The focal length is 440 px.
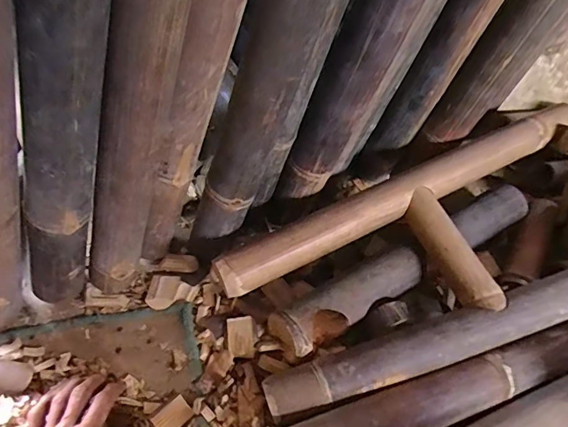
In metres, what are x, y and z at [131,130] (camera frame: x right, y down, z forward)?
(-0.158, -0.085, 0.443)

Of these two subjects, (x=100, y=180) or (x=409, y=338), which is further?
(x=409, y=338)

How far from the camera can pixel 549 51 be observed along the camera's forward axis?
0.888m

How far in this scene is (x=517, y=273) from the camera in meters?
0.717

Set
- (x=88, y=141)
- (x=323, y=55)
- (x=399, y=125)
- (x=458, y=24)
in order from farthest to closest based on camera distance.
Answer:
(x=399, y=125) > (x=458, y=24) > (x=323, y=55) > (x=88, y=141)

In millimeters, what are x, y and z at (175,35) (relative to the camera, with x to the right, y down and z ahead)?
(-99, -162, 394)

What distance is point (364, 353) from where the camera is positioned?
548mm

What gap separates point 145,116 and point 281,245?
9.95 inches

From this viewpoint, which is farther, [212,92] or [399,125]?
[399,125]

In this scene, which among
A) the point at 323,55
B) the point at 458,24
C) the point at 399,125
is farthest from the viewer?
the point at 399,125

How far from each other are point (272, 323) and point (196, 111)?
0.295 meters

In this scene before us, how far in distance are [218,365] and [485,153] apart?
51.0cm

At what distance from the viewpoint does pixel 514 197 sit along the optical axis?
773 millimetres

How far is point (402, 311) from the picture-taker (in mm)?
606

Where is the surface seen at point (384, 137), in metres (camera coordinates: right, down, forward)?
(0.170, -0.129, 0.762)

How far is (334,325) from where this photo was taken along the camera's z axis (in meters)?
0.636

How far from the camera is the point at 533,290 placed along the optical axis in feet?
1.974

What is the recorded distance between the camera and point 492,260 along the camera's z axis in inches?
29.77

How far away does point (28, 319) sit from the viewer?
0.581 m

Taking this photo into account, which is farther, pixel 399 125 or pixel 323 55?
pixel 399 125

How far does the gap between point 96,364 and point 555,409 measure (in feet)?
1.872

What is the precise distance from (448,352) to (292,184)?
31.2cm

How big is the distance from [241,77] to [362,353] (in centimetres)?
35.5
